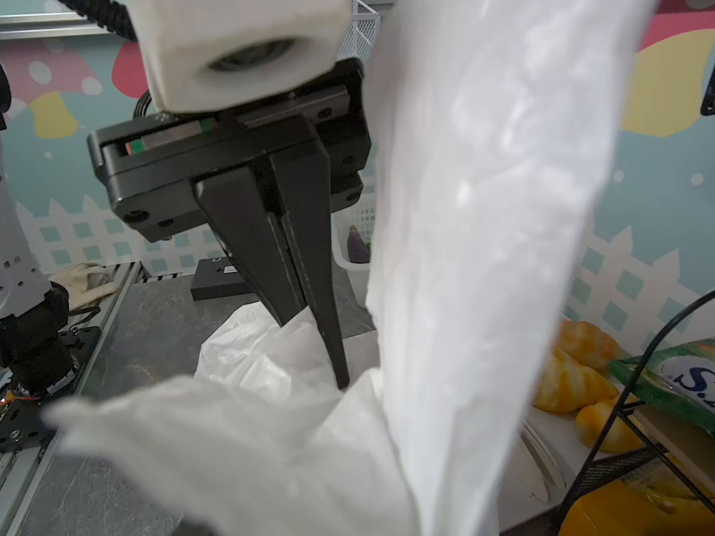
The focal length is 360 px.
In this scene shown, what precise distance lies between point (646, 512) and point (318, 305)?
1.089ft

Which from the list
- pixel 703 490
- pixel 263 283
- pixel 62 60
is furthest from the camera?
pixel 62 60

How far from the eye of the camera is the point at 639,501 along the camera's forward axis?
0.30m

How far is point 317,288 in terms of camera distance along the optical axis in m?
0.12

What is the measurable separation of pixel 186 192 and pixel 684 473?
0.32 meters

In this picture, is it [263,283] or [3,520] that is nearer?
[263,283]

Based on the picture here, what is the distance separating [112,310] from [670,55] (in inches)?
33.86

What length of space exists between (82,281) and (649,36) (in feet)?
3.07

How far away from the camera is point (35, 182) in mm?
616

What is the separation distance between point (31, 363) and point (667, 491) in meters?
0.68

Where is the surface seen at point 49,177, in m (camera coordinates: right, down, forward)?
(-0.578, -0.159, 0.618)

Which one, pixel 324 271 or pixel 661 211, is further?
pixel 661 211

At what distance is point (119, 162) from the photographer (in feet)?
0.35

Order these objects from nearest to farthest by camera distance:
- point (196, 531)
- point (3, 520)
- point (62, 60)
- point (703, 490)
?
point (196, 531), point (703, 490), point (3, 520), point (62, 60)

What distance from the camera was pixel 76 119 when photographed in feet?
1.93

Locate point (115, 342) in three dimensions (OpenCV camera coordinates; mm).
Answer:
(-391, 112, 546)

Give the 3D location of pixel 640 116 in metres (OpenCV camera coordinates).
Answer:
(0.346, -0.176, 0.468)

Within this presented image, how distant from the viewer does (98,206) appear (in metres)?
0.67

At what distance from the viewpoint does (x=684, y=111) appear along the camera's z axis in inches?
16.71

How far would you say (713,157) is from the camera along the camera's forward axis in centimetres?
40.6

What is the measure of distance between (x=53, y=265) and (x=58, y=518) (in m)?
0.54

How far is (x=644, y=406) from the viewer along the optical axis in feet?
0.85
